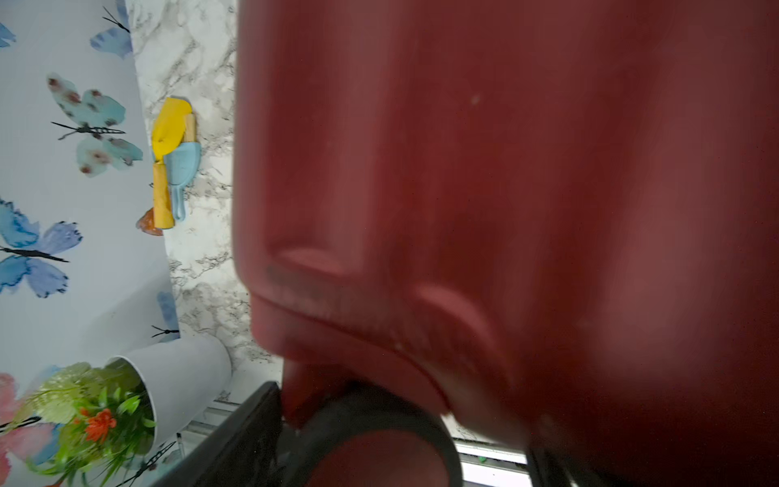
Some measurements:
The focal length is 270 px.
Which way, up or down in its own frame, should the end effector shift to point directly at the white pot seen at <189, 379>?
down

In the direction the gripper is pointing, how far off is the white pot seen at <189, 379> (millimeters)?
192 millimeters

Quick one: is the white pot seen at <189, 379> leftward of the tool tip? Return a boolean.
true

